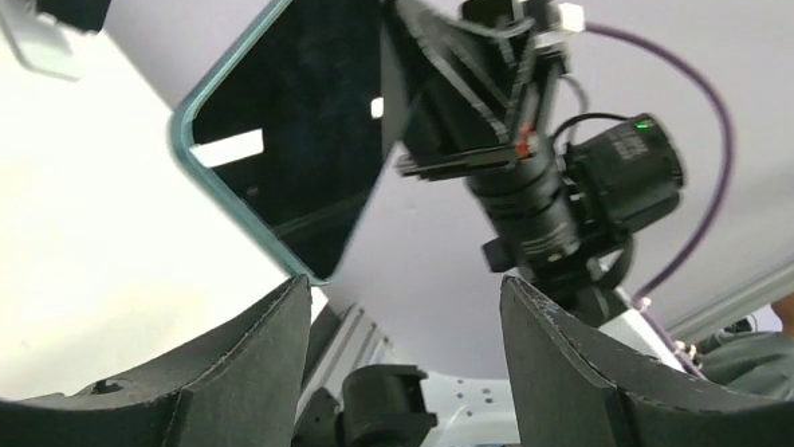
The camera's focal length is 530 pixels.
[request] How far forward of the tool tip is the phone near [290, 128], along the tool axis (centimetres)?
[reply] 4.6 centimetres
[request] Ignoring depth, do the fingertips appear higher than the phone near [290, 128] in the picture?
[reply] no
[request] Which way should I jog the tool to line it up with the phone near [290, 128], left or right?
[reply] left
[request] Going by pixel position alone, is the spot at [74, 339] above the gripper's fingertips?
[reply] no
